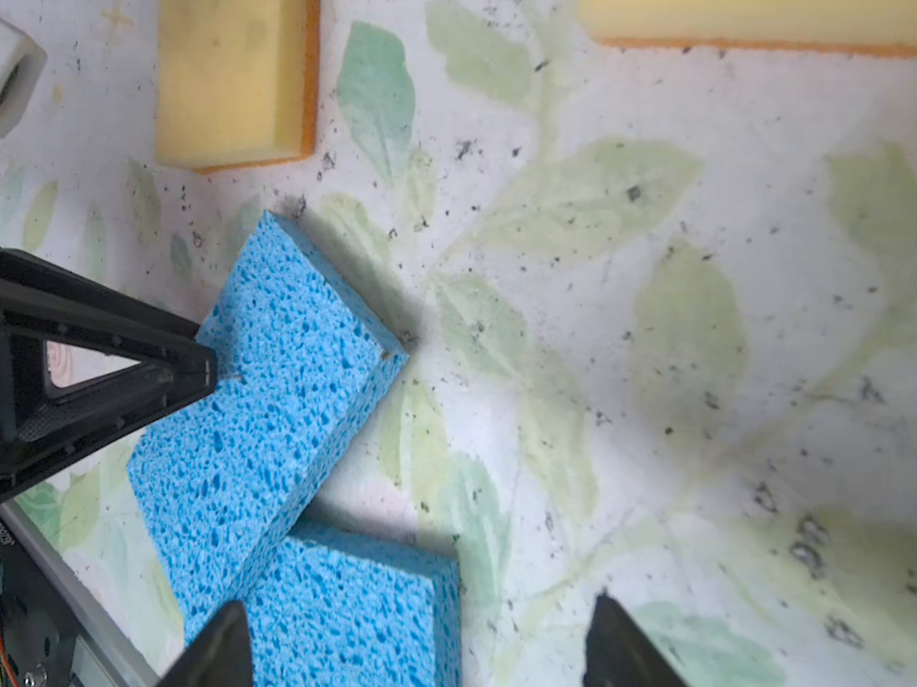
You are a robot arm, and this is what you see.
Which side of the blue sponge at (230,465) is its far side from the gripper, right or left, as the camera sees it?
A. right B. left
B. left
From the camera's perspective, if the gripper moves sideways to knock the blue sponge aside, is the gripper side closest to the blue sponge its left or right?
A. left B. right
A. left
